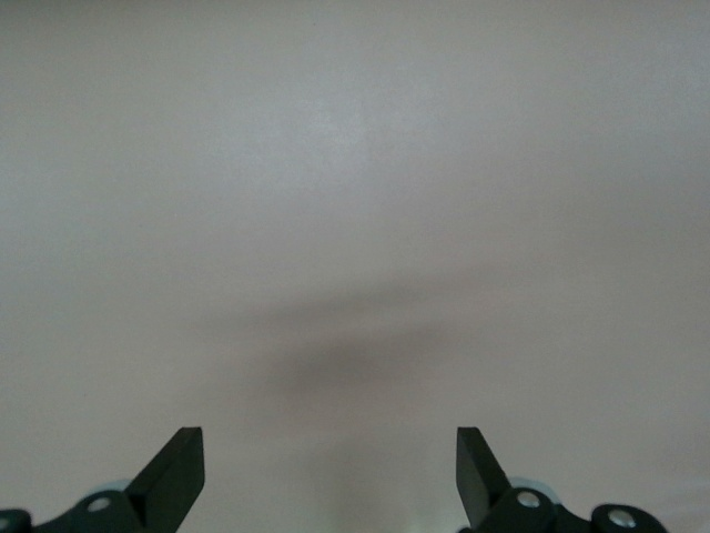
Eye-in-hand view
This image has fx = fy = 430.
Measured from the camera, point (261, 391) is 620 mm away.
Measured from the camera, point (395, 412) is 635 mm away.
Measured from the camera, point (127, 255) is 578 mm away.
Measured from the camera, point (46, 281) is 579 mm away.
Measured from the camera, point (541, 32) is 547 mm away.
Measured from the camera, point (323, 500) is 658 mm away.
